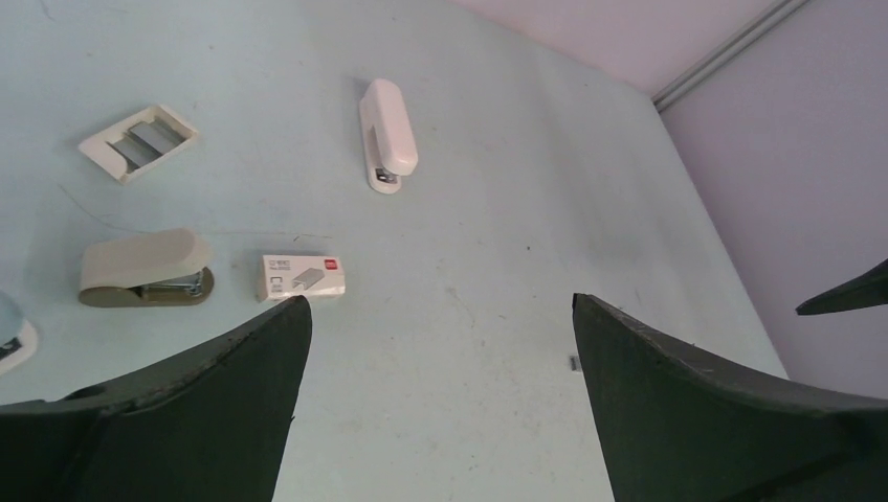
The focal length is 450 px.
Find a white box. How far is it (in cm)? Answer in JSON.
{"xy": [303, 278], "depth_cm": 30.1}
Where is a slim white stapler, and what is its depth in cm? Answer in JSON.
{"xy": [385, 135], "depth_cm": 37.4}
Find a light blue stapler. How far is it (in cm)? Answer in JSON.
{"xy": [9, 329], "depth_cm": 18.9}
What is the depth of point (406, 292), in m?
0.367
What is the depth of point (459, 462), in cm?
32.7
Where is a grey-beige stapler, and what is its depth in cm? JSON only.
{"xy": [146, 270], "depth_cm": 22.9}
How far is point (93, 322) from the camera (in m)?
0.244
